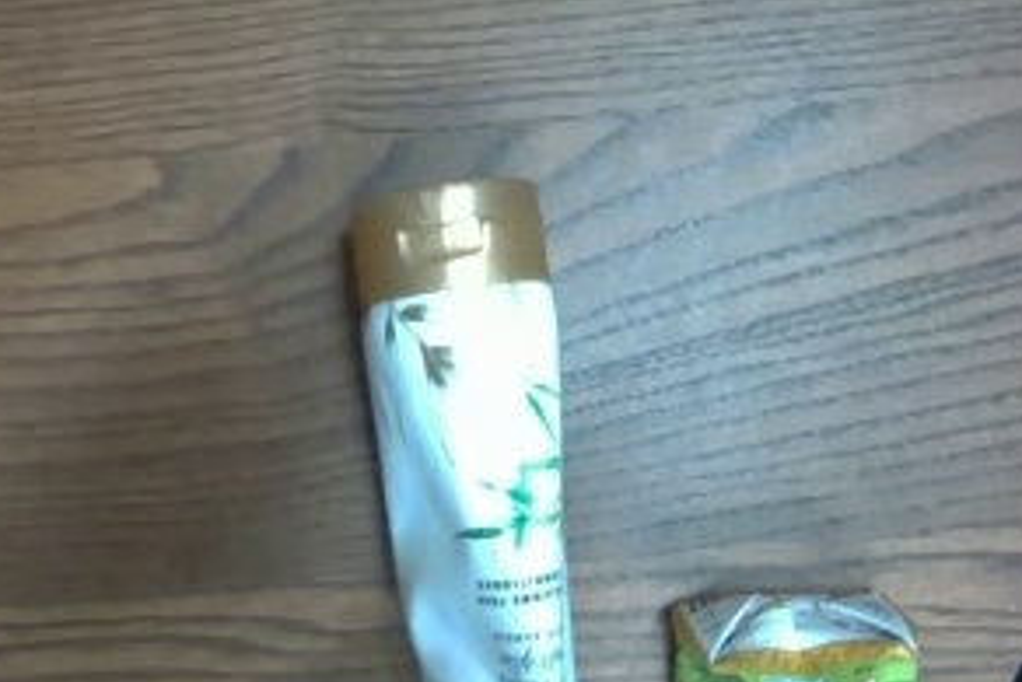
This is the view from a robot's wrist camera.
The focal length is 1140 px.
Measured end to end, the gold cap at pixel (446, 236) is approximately 4.6cm.
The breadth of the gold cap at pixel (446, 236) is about 2.4cm.
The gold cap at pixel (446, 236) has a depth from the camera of 27.2cm.
